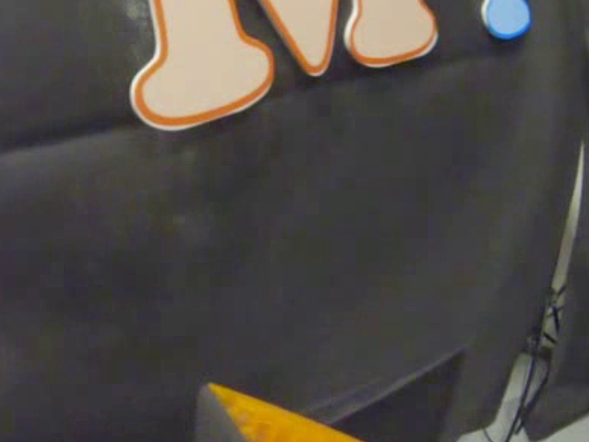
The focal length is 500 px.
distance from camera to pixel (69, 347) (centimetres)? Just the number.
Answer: 31.4
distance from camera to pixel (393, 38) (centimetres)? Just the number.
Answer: 39.3
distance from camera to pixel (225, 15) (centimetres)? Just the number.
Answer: 29.9
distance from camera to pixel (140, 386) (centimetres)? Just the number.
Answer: 35.8
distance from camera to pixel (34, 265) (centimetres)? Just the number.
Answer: 28.3
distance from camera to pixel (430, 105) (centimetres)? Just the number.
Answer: 44.6
